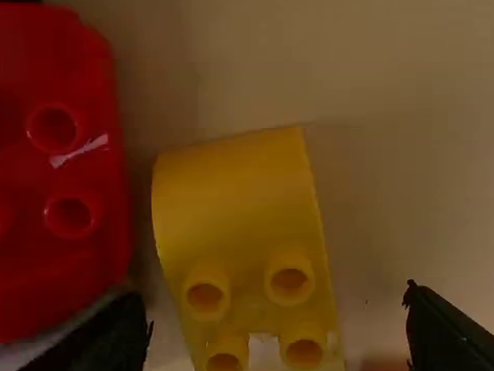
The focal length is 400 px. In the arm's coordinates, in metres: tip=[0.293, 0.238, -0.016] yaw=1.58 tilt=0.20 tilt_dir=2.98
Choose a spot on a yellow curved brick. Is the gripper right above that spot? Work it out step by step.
Yellow curved brick: pixel (248, 224)
Where the gripper would land: (278, 311)
Error right in the picture ≈ -0.006 m
Error up in the picture ≈ 0.026 m
Picture right, in the arm's axes = (cos(yaw), sin(yaw)) = (cos(1.58), sin(1.58)) = (-0.009, 1.000)
Picture up, in the arm's axes = (-sin(yaw), cos(yaw)) = (-1.000, -0.009)
Move = error right × picture right + error up × picture up = -0.006 × (-0.009, 1.000) + 0.026 × (-1.000, -0.009) = (-0.026, -0.006) m
Target = tip + move = (0.293, 0.238) + (-0.026, -0.006) = (0.267, 0.232) m
Length of the move = √((-0.026)² + (-0.006)²) = 0.027 m
Lined up (within 0.02 m)? 0.027 ≥ 0.02, so no
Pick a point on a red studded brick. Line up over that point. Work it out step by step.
Red studded brick: pixel (21, 151)
Where the gripper would land: (278, 311)
Error right in the picture ≈ -0.042 m
Error up in the picture ≈ 0.043 m
Picture right, in the arm's axes = (cos(yaw), sin(yaw)) = (cos(1.58), sin(1.58)) = (-0.009, 1.000)
Picture up, in the arm's axes = (-sin(yaw), cos(yaw)) = (-1.000, -0.009)
Move = error right × picture right + error up × picture up = -0.042 × (-0.009, 1.000) + 0.043 × (-1.000, -0.009) = (-0.043, -0.042) m
Target = tip + move = (0.293, 0.238) + (-0.043, -0.042) = (0.250, 0.196) m
Length of the move = √((-0.043)² + (-0.042)²) = 0.060 m
Lined up before the move (within 0.02 m)? 0.060 ≥ 0.02, so no
